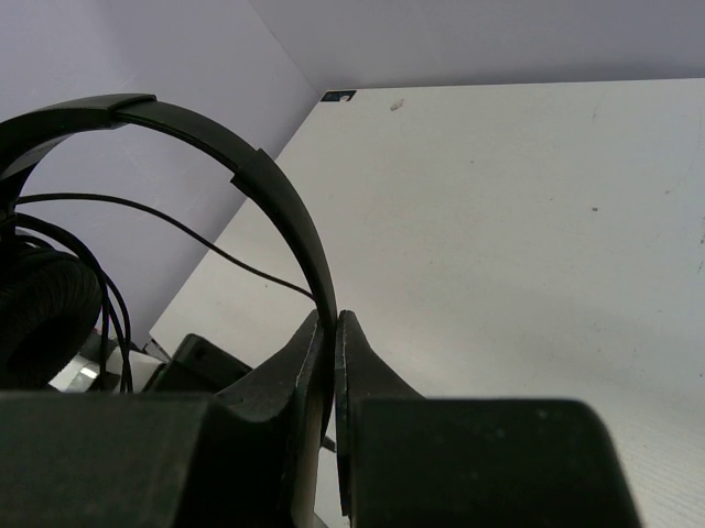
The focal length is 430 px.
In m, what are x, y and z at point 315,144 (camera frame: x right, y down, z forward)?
(-0.082, -0.278, 0.952)

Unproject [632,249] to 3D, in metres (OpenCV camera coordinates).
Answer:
(0.310, -0.024, 0.472)

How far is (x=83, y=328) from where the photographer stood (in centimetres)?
17.1

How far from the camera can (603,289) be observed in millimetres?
467

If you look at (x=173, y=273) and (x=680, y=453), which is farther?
(x=173, y=273)

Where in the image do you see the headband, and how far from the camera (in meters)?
(282, 204), 0.110 meters

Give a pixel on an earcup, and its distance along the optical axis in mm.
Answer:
(40, 312), 145 mm

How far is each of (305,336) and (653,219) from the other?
1.671ft

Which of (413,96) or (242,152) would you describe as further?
(413,96)

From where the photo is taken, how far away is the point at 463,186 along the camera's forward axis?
2.150 feet

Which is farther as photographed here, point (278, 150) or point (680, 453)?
point (278, 150)

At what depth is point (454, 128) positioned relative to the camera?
735mm

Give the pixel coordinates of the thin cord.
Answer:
(185, 229)

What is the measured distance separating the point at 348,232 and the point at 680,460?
1.718 feet

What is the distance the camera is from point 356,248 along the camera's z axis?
709 millimetres

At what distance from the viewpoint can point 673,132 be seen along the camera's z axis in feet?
1.701

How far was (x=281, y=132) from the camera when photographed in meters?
1.035

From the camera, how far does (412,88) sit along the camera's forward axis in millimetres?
861

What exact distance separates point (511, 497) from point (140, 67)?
955 mm
